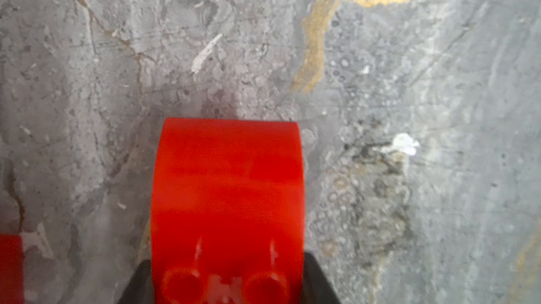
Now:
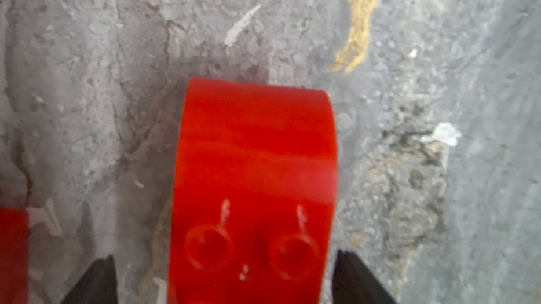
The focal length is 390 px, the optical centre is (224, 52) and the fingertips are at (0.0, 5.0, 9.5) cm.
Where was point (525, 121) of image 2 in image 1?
[478, 127]
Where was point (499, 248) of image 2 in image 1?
[467, 251]
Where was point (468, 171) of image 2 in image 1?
[429, 178]
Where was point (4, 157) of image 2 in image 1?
out of view
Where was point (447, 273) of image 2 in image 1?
[419, 279]
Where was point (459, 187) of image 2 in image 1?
[421, 194]
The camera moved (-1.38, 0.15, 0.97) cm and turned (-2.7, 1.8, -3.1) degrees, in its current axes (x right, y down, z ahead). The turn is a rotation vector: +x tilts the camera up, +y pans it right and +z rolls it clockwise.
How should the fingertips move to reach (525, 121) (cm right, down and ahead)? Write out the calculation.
In image 1: (478, 127)
Lens distortion: small
Corrected for the turn = (478, 127) rotated by (2.7, -1.8, 3.1) degrees = (455, 120)
Shift in x = 455 − 525 = -70 px
Pixels from centre = 455 − 224 = 231 px
Depth = (focal length × move right − pixels from centre × move ahead) ÷ shift = (390 × (-1.38) − 231 × 0.97) ÷ (-70) = (-538.2 − 224.07) ÷ (-70) = -762.27 ÷ (-70) = 10.9 cm
Right of the camera = (x − centre x) × depth ÷ focal length = (525 − 224) × 10.9 ÷ 390 = 8.4 cm
Down from the camera = (y − centre y) × depth ÷ focal length = (121 − 52) × 10.9 ÷ 390 = 1.9 cm
From the fingertips = (right, down, depth) − fingertips = (8.4, 1.9, 10.9) − (0.0, 5.0, 9.5) = (8.4, -3.1, 1.4) cm
Between the fingers? no
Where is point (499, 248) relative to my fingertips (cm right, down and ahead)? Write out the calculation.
In image 1: (467, 251)
Lens distortion: small
Corrected for the turn = (467, 251) rotated by (2.7, -1.8, 3.1) degrees = (435, 237)
Shift in x = 435 − 499 = -64 px
Pixels from centre = 435 − 224 = 211 px
Depth = (focal length × move right − pixels from centre × move ahead) ÷ shift = (390 × (-1.38) − 211 × 0.97) ÷ (-64) = (-538.2 − 204.67) ÷ (-64) = -742.87 ÷ (-64) = 11.6 cm
Right of the camera ≈ 8.2 cm
Down from the camera ≈ 5.5 cm
From the fingertips = (right, down, depth) − fingertips = (8.2, 5.5, 11.6) − (0.0, 5.0, 9.5) = (8.2, 0.5, 2.1) cm
Between the fingers? no
